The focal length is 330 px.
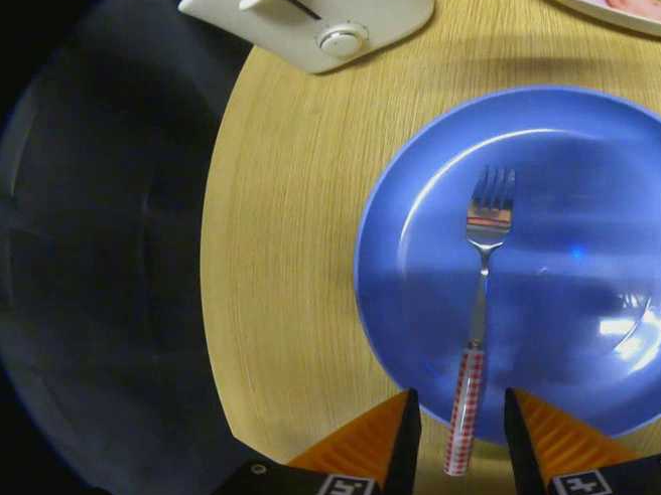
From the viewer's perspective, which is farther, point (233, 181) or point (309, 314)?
point (233, 181)

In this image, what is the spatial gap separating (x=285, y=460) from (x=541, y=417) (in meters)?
0.33

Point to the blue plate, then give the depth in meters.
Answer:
(613, 188), 0.119 meters

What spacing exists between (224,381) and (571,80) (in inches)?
18.16

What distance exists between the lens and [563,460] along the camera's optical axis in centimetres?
6.0

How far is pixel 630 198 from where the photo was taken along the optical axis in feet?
0.37

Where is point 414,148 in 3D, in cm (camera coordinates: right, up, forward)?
(4.1, 6.1, 16.5)

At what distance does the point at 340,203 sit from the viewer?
0.787 feet

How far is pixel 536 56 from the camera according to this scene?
0.15m

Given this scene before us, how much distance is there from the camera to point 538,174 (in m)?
0.14

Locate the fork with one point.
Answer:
[479, 309]

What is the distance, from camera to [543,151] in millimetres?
141

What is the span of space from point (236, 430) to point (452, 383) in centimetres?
34.1

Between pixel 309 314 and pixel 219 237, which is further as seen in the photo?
pixel 219 237

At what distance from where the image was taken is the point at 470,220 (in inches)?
6.37

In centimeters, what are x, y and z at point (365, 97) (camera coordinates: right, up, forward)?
(1.7, 13.2, 23.2)

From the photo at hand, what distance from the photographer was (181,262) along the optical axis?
0.63 m

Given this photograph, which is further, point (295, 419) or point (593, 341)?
point (295, 419)

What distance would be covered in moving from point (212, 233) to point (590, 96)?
0.36 metres
